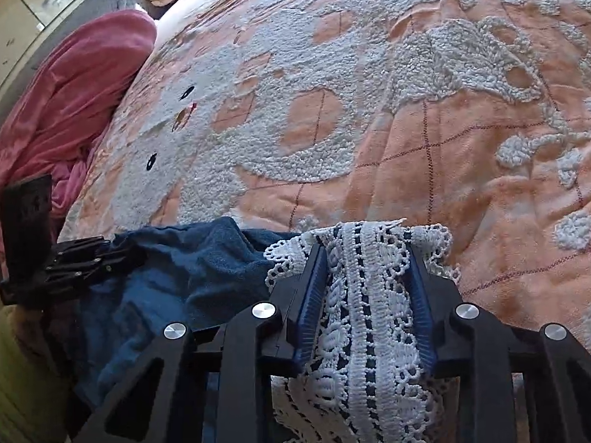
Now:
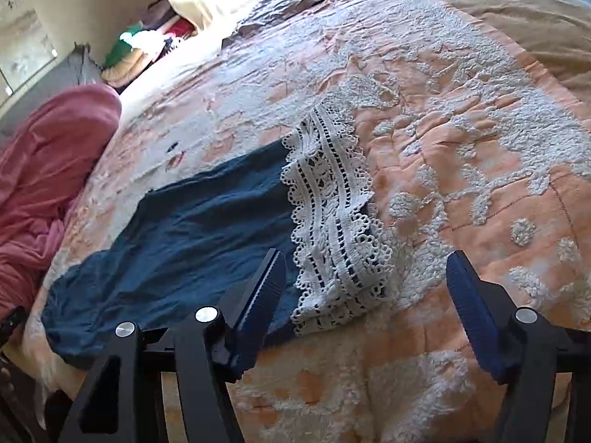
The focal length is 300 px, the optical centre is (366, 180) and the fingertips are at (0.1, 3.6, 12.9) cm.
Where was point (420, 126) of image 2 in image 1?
[585, 170]
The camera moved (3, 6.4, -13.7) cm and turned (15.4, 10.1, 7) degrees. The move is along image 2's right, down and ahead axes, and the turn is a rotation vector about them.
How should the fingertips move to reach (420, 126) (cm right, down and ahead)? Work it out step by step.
Same point in image 1: (585, 170)
Lens distortion: large, but it has little effect on this depth
With the camera's turn undone = (585, 170) rotated by (-15.4, -10.1, -7) degrees = (517, 227)
Disparity in y = 227 - 126 = 101 px
Pixels from centre = 227 - 180 = 47 px
Depth = (focal length * move down - pixels from centre * move ahead) / disparity = (300 * 6.4 - 47 * (-13.7)) / 101 = (1920 - (-643.9)) / 101 = 2563.9 / 101 = 25.4 cm
Right of the camera ~ 4.7 cm
Down from the camera ~ -4.7 cm
From the fingertips = (right, down, depth) - fingertips = (4.7, -4.7, 25.4) - (0.1, 3.6, 12.9) = (4.6, -8.3, 12.5) cm
Between the fingers? no
